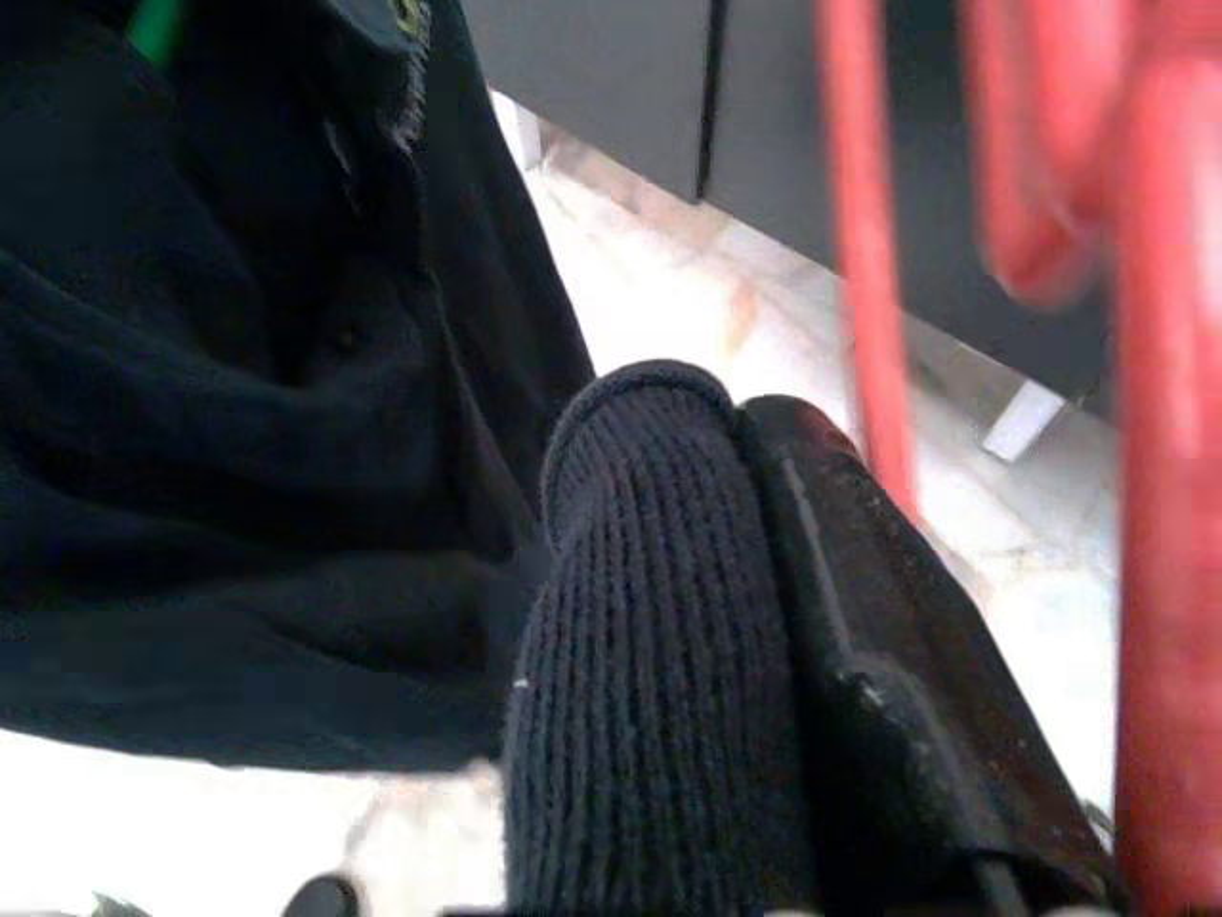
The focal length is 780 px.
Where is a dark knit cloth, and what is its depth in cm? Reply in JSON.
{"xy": [684, 744], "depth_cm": 5.4}
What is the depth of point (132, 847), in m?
0.696
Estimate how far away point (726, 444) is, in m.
0.074
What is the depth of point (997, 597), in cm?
75.0
